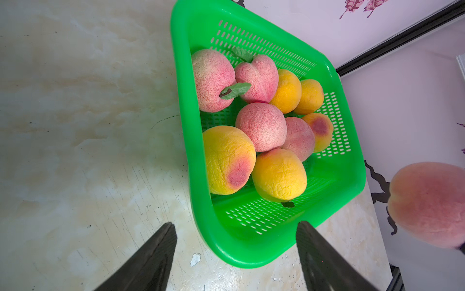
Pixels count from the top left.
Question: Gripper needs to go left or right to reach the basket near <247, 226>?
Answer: Right, I think.

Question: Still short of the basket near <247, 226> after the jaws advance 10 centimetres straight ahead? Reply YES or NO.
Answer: NO

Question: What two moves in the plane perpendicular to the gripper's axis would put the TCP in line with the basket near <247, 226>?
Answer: It's 1.5 centimetres right and 6.5 centimetres down in the gripper's frame.

